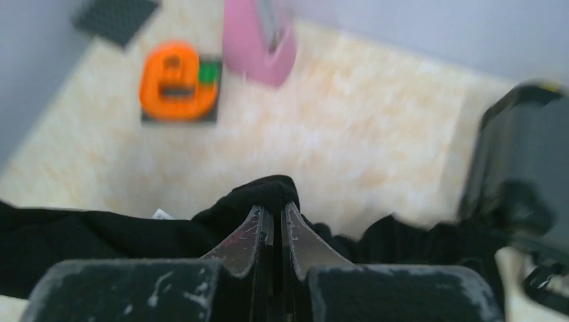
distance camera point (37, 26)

~503 millimetres

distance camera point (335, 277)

~33 millimetres

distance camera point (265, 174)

~457 millimetres

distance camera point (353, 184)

~448 millimetres

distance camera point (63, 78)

~570 millimetres

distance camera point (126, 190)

~454 millimetres

